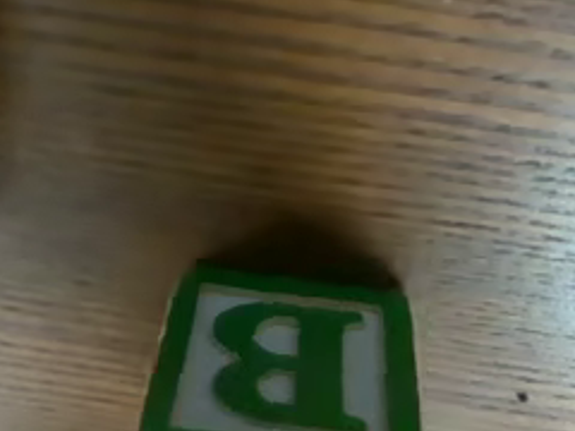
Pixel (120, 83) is 0.0 cm above the tabletop.
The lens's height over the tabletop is 7.7 cm.
